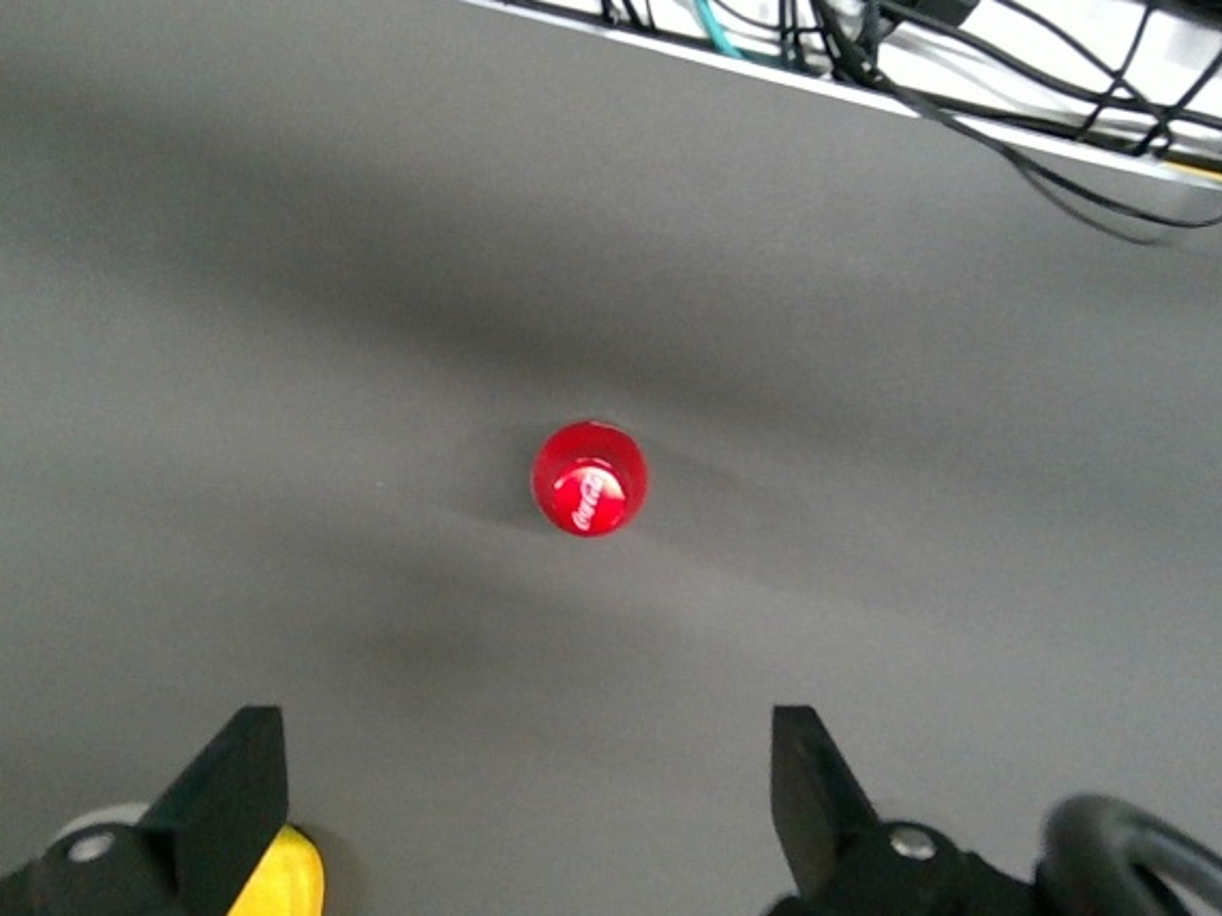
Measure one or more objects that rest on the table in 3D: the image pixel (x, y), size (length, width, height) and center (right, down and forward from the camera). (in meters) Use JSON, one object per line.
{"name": "red bottle cap", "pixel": [589, 478], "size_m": [0.040, 0.039, 0.184], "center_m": [-0.010, 0.002, 0.382]}

